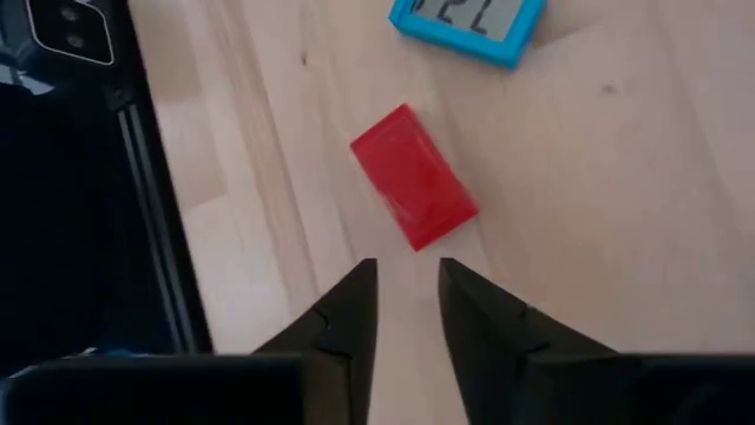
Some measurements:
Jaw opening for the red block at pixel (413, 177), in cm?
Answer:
Maybe 3.3 centimetres.
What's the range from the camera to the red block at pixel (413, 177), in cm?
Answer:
17.6 centimetres.
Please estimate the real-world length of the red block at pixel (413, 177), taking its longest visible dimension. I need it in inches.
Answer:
It comes to about 2.4 inches.
